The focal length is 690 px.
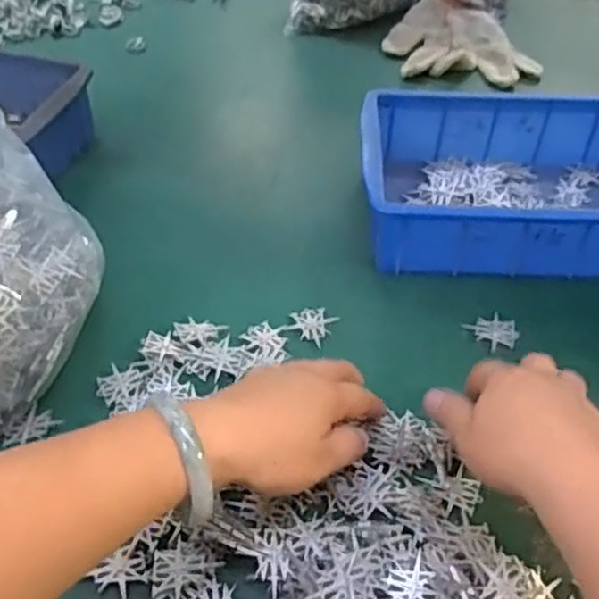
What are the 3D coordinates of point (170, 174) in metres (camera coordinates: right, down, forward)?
(-0.120, -0.116, 0.661)

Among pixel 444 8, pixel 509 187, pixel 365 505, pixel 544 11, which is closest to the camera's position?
pixel 365 505

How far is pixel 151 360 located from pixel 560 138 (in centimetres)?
42.7

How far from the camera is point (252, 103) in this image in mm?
763

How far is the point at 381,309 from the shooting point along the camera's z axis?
1.783 feet

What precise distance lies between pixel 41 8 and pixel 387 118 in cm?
48.9

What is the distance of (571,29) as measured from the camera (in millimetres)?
934

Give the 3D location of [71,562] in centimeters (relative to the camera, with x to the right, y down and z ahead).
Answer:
(-9.6, 11.1, 28.5)

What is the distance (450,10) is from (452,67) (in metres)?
0.112

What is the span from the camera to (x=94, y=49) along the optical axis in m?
0.842

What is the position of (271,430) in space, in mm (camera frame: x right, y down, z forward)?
(-14, 66, 341)

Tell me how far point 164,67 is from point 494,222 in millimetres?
463

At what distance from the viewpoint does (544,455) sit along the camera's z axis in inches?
12.74

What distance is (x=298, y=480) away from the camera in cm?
35.2

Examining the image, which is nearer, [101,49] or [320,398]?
[320,398]

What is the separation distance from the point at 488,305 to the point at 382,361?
105mm

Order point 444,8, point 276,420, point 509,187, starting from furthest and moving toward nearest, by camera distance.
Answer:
point 444,8 → point 509,187 → point 276,420

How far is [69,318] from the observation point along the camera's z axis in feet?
1.532

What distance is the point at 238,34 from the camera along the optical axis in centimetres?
86.7

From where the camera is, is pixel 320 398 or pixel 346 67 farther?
pixel 346 67

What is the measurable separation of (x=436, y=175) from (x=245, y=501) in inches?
14.18

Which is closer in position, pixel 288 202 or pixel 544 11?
pixel 288 202

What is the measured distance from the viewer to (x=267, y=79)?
796 millimetres
